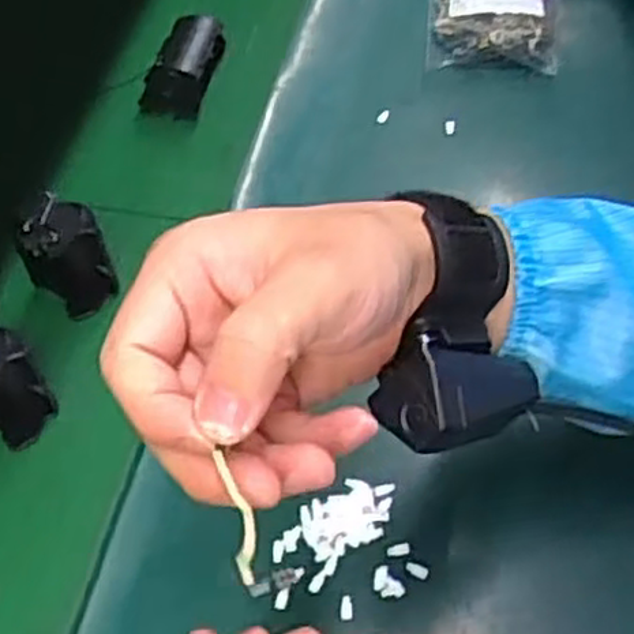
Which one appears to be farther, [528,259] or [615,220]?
[615,220]

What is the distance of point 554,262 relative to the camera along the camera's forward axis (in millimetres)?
370

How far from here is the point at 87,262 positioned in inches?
23.34

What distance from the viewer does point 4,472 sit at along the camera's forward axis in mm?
525

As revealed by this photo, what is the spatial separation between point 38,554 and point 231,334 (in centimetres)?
29.1

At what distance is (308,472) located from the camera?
0.959 feet

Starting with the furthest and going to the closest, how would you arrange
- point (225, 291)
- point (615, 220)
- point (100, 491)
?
point (100, 491)
point (615, 220)
point (225, 291)

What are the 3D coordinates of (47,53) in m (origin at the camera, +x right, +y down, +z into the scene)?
(-0.418, -0.407, 1.411)

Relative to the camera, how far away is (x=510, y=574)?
47.3cm

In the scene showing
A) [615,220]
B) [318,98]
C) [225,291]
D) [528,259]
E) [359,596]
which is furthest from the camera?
[318,98]

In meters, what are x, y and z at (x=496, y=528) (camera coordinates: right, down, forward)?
(0.092, 0.108, 0.483)

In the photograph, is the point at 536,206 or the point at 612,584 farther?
the point at 612,584

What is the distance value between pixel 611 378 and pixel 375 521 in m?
0.160

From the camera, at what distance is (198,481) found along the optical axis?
283 millimetres

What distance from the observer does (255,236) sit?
304 millimetres

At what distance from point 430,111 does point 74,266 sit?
0.846 ft

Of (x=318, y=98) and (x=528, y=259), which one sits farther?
(x=318, y=98)

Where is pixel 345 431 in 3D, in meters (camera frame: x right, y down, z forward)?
(0.009, 0.037, 0.306)

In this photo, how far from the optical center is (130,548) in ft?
1.591

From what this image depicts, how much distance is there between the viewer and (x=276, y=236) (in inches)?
12.00

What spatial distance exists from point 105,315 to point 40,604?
16.8 centimetres

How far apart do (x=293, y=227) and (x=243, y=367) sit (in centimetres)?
6.4

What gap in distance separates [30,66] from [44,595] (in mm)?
1111
